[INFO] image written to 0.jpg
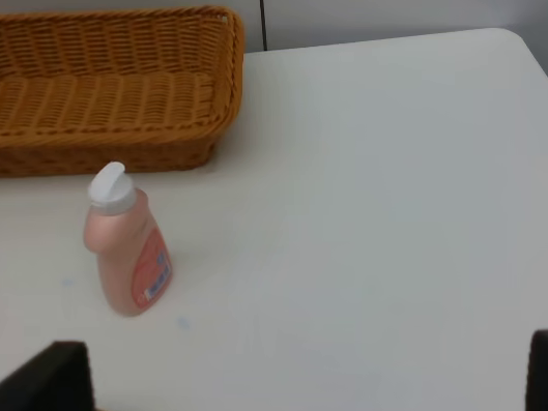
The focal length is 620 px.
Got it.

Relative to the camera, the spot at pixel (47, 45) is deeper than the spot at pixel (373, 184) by 0.107 m.
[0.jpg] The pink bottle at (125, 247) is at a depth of 0.413 m.
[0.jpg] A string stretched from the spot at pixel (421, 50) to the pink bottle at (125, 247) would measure 0.411 m.
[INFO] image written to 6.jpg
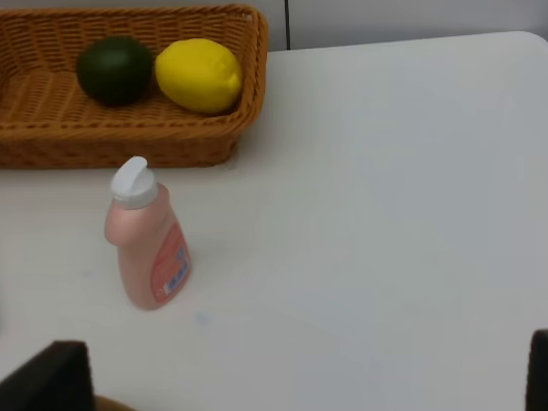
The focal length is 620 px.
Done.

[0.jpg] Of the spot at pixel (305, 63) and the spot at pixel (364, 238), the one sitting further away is the spot at pixel (305, 63).
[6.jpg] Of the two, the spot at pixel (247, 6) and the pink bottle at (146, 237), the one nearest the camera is the pink bottle at (146, 237).
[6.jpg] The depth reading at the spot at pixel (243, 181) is 0.548 m.
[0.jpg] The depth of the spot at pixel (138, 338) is 0.443 m.
